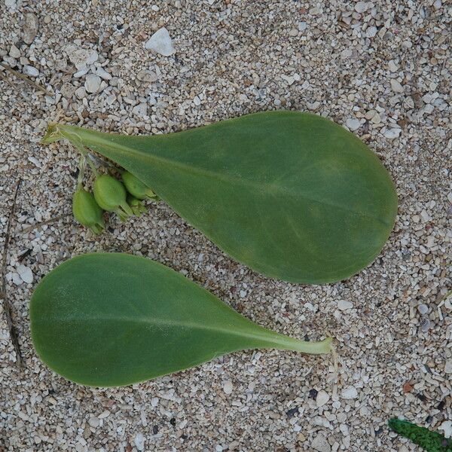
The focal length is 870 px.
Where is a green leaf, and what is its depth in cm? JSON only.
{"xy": [267, 190], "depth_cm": 33.1}
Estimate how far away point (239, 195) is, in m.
0.333
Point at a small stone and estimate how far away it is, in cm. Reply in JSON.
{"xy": [29, 28], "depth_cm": 34.4}
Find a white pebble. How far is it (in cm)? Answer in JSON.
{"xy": [160, 42], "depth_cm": 34.2}
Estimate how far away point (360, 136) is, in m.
0.343
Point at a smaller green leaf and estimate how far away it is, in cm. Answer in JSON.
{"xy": [136, 321], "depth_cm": 33.6}
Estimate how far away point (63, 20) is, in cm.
34.3
